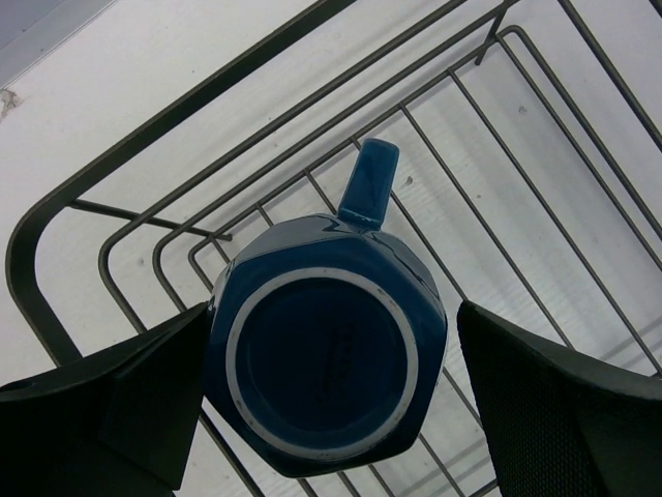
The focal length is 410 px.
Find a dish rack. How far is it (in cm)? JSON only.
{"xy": [530, 220], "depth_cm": 23.4}
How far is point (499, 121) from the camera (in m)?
0.234
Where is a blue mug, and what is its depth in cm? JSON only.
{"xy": [329, 335], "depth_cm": 10.1}
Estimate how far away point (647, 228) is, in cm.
23.2
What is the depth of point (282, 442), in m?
0.097
